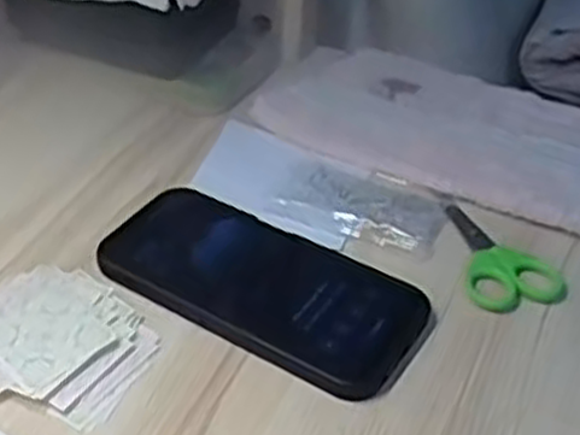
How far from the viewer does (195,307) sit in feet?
1.48

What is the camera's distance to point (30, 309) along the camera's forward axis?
1.441 feet

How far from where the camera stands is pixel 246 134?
0.58 m

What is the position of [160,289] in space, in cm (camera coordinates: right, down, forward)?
(-6.6, 3.7, 45.8)

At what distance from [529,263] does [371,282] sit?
90 mm

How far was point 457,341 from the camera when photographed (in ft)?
1.46

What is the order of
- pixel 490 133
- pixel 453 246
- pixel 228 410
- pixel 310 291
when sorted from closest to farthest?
1. pixel 228 410
2. pixel 310 291
3. pixel 453 246
4. pixel 490 133

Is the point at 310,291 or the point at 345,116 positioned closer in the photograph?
the point at 310,291

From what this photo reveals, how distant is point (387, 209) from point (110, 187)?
0.17 metres

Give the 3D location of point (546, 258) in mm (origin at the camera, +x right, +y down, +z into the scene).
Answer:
(141, 23, 514)

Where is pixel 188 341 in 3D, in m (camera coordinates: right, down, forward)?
(-0.050, 0.061, 0.442)

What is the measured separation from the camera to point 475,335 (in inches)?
17.73

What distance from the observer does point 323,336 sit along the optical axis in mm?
438

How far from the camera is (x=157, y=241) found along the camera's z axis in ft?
1.57

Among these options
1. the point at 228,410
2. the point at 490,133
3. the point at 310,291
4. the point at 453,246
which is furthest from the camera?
the point at 490,133

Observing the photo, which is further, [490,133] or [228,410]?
[490,133]

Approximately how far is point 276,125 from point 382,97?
84 millimetres

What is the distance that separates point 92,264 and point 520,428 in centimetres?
22.7

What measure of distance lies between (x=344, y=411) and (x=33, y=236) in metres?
0.21

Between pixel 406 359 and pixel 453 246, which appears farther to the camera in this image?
pixel 453 246

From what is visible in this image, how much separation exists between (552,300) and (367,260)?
0.10 meters

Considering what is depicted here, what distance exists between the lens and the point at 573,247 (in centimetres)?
51.7

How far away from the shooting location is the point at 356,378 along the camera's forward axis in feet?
1.38
